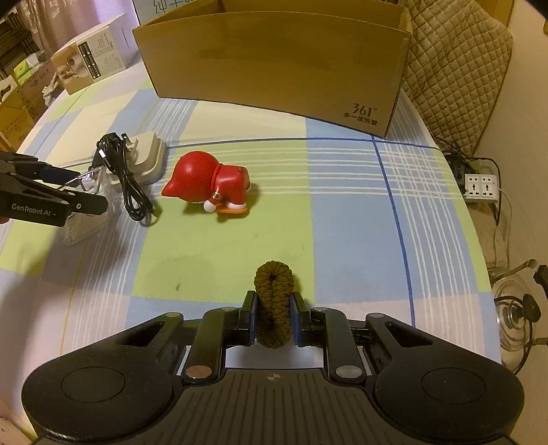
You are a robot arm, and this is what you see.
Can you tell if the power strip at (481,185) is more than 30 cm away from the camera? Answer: yep
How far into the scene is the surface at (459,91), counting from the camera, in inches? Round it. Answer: Its depth is about 19 in.
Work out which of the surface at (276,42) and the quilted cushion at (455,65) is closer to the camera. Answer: The surface at (276,42), I think.
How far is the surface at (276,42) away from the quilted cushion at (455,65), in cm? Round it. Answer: approx 58 cm
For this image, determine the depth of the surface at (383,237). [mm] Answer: Roughly 196 mm from the viewpoint.
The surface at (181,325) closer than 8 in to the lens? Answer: yep
